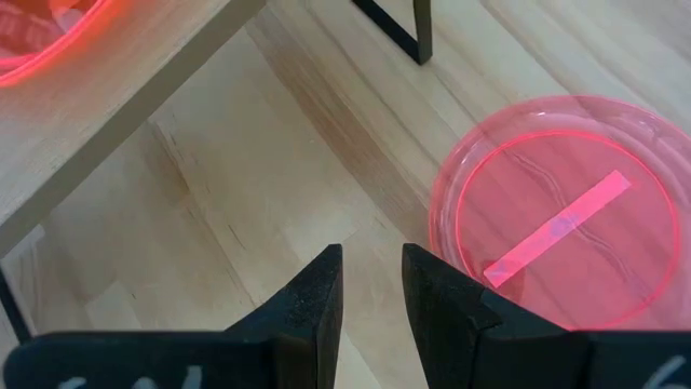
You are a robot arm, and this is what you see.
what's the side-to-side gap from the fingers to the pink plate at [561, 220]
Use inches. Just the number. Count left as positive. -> -5.0
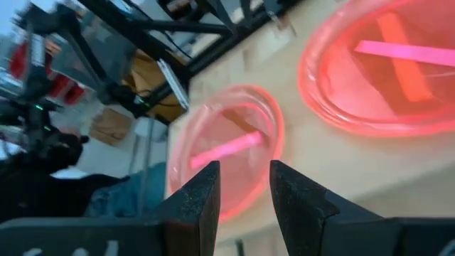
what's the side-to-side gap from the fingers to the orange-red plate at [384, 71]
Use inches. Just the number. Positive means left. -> -4.9
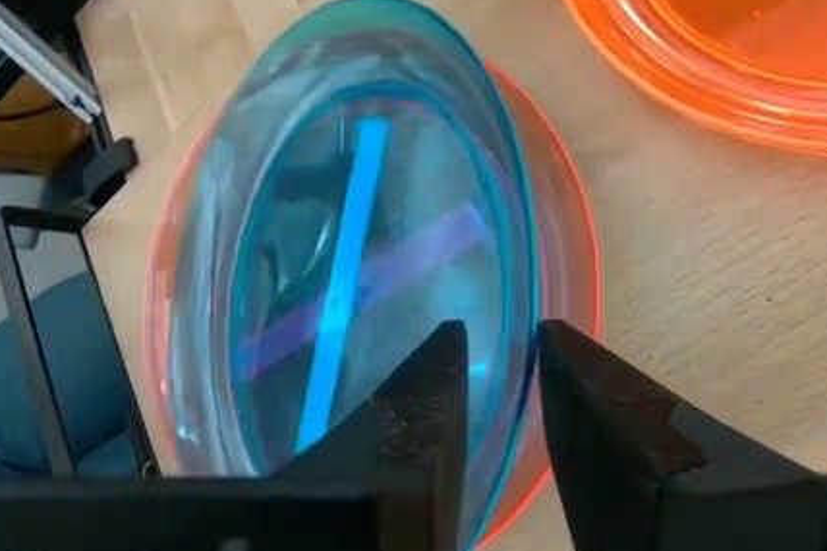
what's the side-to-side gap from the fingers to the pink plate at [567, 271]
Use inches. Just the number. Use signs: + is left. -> -0.7
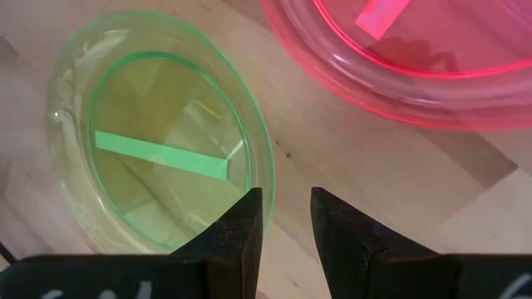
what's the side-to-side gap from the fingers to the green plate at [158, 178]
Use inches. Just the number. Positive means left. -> +3.1
